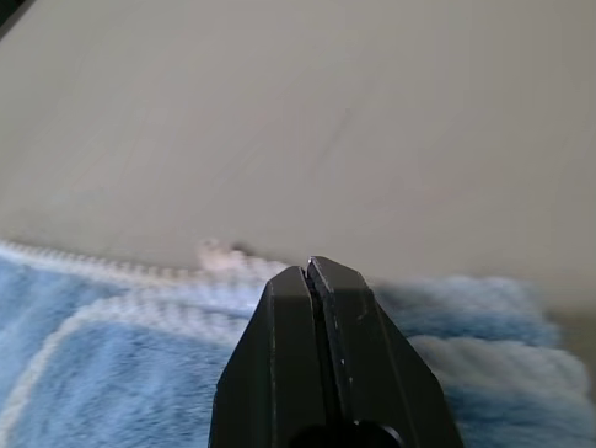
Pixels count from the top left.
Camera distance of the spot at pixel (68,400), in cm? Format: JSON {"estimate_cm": 12.2}
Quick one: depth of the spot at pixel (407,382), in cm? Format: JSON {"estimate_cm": 6.4}
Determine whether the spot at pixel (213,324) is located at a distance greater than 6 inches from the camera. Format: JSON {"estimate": false}
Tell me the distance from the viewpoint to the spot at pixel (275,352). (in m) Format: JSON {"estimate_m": 0.066}
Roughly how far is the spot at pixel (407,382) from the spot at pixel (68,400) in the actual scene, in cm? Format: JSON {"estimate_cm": 9.9}
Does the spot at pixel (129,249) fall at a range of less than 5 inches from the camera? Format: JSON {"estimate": false}
